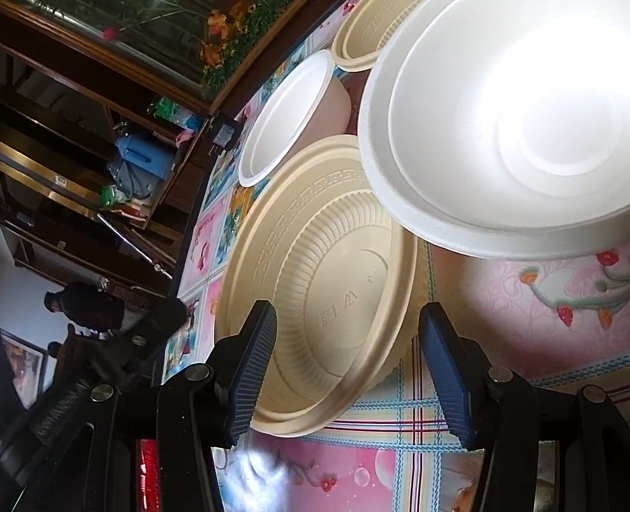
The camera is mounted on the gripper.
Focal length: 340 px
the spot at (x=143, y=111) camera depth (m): 1.41
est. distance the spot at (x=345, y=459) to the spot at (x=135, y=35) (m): 1.64
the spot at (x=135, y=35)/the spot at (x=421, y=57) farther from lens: spot at (x=135, y=35)
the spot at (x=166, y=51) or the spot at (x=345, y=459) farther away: spot at (x=166, y=51)
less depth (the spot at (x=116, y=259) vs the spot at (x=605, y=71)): spot at (x=605, y=71)
